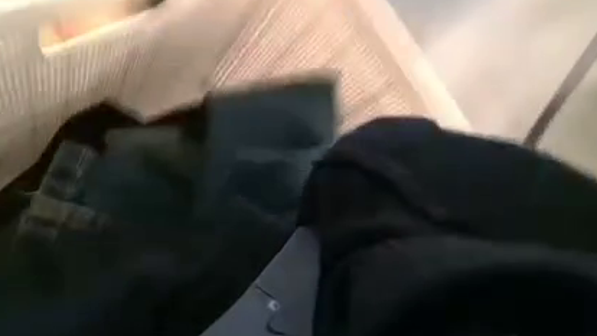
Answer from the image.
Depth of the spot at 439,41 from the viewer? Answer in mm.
Estimated at 2177 millimeters.
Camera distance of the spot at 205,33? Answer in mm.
Approximately 322 millimeters.
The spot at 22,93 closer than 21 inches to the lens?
Yes
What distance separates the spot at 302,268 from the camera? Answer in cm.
Roughly 8.2 centimeters.
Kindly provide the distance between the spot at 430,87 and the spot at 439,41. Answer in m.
They're about 2.004 meters apart.
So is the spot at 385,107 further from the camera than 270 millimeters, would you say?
Yes
